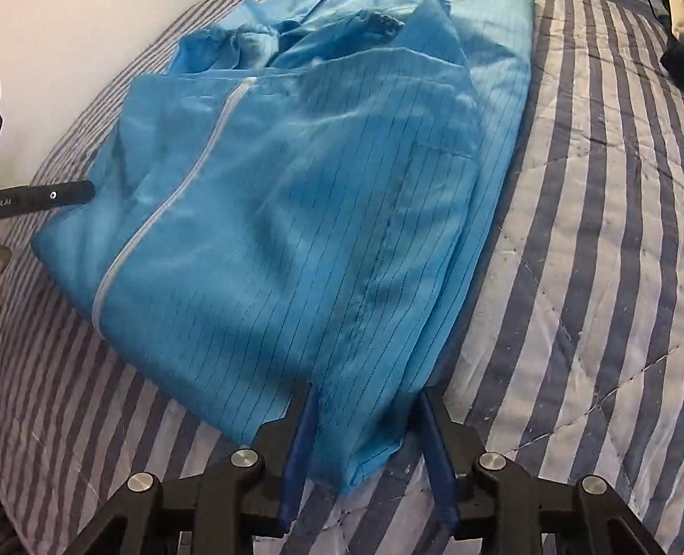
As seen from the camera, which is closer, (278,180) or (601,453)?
(601,453)

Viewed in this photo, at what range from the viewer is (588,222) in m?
0.11

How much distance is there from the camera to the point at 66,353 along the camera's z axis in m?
0.18

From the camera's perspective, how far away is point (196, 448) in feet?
0.40

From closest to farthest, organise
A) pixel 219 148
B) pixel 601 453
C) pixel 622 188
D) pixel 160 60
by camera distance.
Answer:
pixel 601 453 → pixel 622 188 → pixel 219 148 → pixel 160 60

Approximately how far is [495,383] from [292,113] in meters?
0.14

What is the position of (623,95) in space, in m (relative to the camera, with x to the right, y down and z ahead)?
(0.150, -0.102, 0.128)

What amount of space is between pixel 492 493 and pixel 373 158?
11.0cm

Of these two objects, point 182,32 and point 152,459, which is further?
point 182,32

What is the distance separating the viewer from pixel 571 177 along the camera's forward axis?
0.12 metres

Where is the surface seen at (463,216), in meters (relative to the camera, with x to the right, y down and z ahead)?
(0.040, -0.021, 0.114)

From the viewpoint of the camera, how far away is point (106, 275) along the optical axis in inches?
5.31

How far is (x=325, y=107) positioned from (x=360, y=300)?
0.09 m

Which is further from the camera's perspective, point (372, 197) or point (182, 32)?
point (182, 32)

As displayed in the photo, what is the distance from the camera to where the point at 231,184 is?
5.59 inches

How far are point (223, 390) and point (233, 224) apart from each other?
6.3cm

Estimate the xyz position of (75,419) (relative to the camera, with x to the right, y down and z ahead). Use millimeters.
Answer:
(-160, 81, 154)

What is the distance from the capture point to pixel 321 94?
143 millimetres

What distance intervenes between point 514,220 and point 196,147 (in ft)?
0.48

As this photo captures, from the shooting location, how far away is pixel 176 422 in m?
0.13

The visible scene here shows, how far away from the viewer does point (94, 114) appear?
38.1 cm

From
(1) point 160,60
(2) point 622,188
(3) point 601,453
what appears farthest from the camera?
(1) point 160,60

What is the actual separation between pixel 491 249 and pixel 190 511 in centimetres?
12.2
